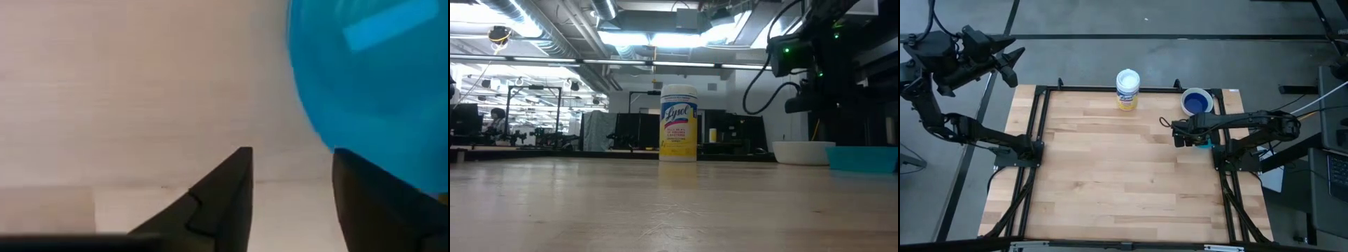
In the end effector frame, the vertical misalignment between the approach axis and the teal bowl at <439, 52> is 24 mm up.
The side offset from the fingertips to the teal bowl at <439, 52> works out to 65 mm to the right.
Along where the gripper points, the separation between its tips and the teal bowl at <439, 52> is 55 mm.
